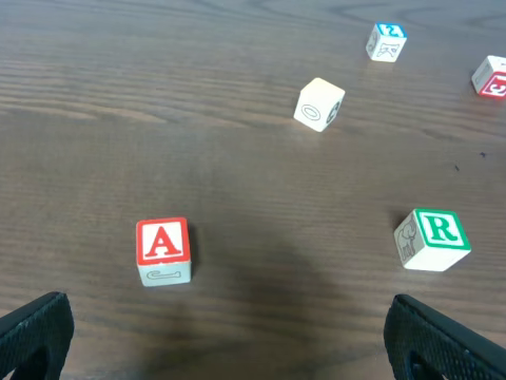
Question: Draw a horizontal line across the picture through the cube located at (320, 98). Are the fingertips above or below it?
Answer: below

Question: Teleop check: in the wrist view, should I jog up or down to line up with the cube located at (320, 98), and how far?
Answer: up: 1.5 centimeters

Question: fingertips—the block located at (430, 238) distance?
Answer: 17.5 centimeters

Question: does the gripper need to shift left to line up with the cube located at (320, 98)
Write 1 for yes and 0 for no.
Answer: 0

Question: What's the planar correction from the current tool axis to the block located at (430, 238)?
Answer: right: 12.9 centimeters / down: 4.8 centimeters

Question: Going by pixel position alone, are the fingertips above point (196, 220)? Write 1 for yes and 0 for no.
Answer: 0

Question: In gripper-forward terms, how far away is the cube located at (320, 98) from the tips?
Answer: 22.5 centimeters

